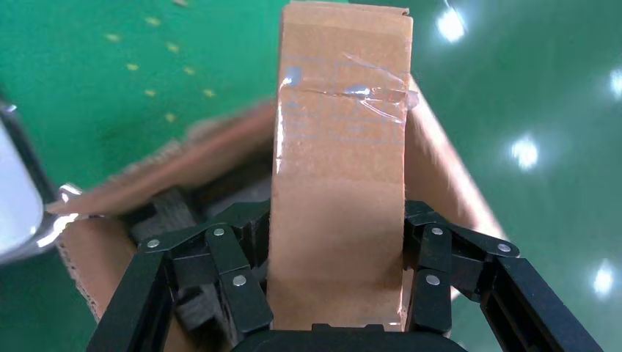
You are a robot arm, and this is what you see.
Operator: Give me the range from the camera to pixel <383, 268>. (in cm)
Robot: Depth: 12 centimetres.
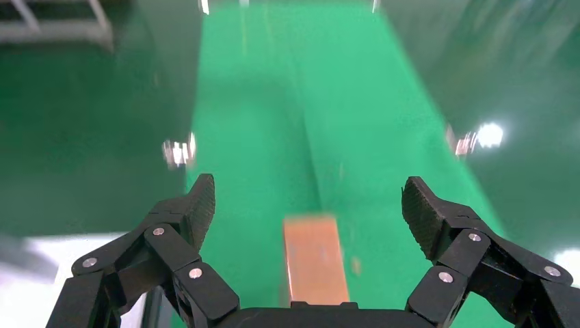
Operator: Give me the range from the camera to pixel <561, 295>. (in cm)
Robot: Depth: 8 centimetres.
